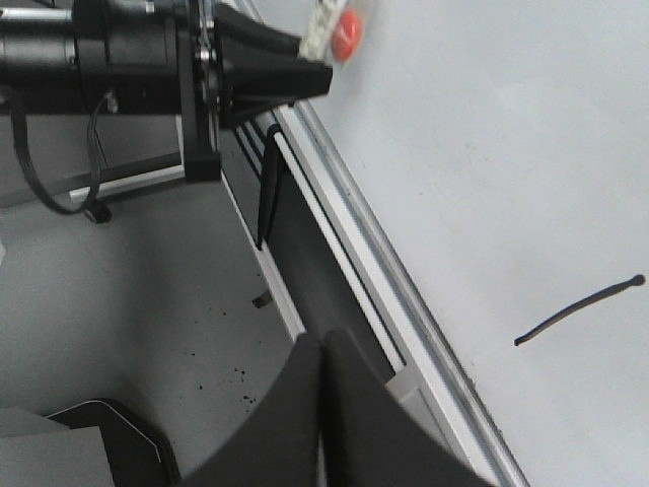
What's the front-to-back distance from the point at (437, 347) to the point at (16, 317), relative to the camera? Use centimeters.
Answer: About 78.3 centimeters.
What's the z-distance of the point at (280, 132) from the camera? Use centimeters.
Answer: About 56.3 centimeters.
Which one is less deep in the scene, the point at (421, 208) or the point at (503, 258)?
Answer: The point at (503, 258).
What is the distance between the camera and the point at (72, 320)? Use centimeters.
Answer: About 115.4 centimeters.
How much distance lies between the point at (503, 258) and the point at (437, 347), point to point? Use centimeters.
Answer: About 11.3 centimeters.
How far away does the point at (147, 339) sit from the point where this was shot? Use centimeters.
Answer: About 116.1 centimeters.
